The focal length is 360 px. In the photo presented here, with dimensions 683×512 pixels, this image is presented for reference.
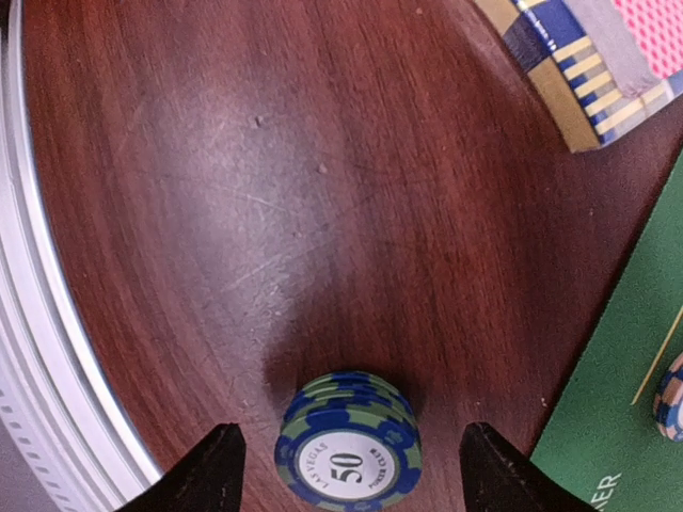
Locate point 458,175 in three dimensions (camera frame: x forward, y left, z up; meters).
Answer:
(0.095, -0.031, 0.021)

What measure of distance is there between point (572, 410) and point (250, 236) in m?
0.122

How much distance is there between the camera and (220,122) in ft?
0.324

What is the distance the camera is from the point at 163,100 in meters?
0.099

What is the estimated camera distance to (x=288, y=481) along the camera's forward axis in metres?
0.088

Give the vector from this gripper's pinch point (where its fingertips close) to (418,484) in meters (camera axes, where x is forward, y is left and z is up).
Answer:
(0.022, -0.025, -0.031)

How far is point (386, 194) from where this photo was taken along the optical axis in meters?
0.098

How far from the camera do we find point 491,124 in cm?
9.1

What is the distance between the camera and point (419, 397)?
107 millimetres

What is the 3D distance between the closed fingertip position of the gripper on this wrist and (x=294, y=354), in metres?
0.034

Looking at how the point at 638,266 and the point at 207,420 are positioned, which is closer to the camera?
the point at 638,266

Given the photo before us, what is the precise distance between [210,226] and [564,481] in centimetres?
16.2

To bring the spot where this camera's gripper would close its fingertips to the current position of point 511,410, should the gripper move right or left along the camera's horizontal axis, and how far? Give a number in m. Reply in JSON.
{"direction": "right", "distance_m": 0.054}

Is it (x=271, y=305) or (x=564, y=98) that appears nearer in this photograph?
(x=564, y=98)

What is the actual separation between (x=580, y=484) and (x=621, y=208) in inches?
4.36

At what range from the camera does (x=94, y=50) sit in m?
0.098

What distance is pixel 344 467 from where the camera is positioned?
0.084m

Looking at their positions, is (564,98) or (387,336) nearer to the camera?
(564,98)

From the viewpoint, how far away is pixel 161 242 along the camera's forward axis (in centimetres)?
10.7

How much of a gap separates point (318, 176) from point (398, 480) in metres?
0.086

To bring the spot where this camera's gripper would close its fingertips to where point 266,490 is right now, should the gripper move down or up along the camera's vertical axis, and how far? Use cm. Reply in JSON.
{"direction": "down", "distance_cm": 4.0}

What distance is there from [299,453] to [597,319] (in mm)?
100

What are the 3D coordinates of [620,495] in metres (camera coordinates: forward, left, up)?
(0.106, -0.125, -0.110)

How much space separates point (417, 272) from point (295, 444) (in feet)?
0.189

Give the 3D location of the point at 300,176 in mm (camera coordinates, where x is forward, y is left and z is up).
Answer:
(99, 13, 21)
